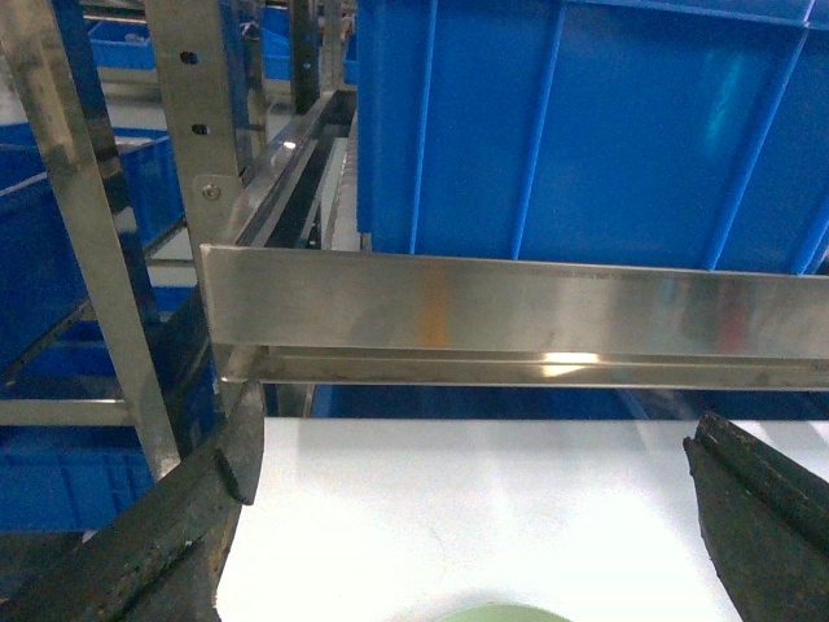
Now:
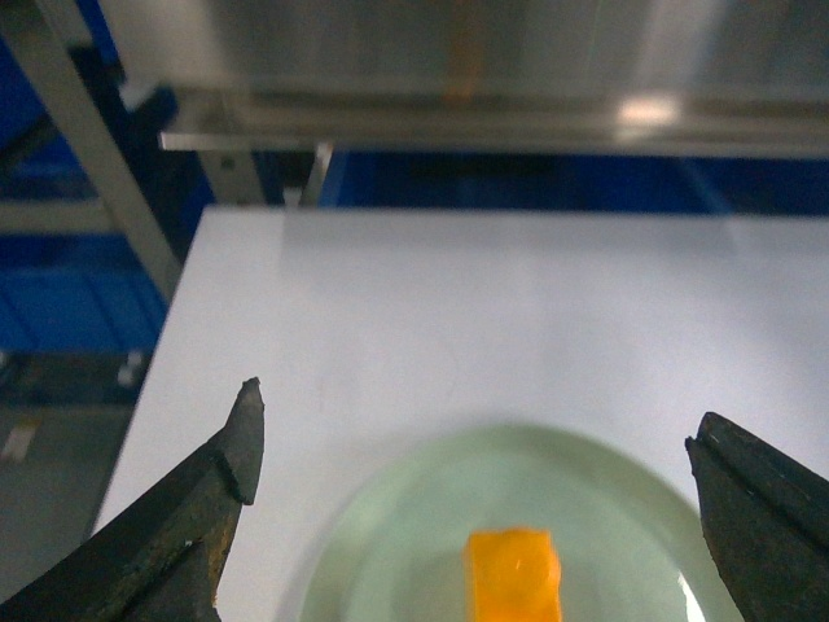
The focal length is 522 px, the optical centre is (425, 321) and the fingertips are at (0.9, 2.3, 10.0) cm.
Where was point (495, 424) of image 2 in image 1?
[482, 606]
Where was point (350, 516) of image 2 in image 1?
out of view
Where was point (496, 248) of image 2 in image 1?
[466, 449]
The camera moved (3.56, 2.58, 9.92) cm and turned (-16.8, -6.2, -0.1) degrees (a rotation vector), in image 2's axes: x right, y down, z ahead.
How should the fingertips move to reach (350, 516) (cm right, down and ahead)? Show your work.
Same point in image 1: out of view, so can't triangulate
Estimated depth ≈ 22.6 cm
Right of the camera = (x - centre x) · depth / focal length = (350 - 425) · 22.6 / 522 = -3.2 cm
Down from the camera = (y - centre y) · depth / focal length = (516 - 321) · 22.6 / 522 = 8.4 cm
Offset = (right, down, depth) - fingertips = (-3.2, 8.4, 22.6) - (0.9, 2.3, 10.0) = (-4.1, 6.1, 12.6) cm
Between the fingers? no
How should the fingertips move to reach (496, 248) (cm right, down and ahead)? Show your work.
Same point in image 1: (466, 449)
Lens distortion: small
With the camera's turn undone = (466, 449) rotated by (16.8, 6.2, 0.1) degrees = (522, 294)
Shift in y = 294 - 248 = 46 px
Pixels from centre = 294 - 321 = -27 px
Depth = (focal length · move down - pixels from centre · move ahead) / shift = (522 · 2.58 - (-27) · 9.92) / 46 = (1346.76 - (-267.84)) / 46 = 1614.6 / 46 = 35.1 cm
Right of the camera = (x - centre x) · depth / focal length = (496 - 425) · 35.1 / 522 = 4.8 cm
Down from the camera = (y - centre y) · depth / focal length = (248 - 321) · 35.1 / 522 = -4.9 cm
Offset = (right, down, depth) - fingertips = (4.8, -4.9, 35.1) - (0.9, 2.3, 10.0) = (3.9, -7.2, 25.1) cm
Between the fingers? no
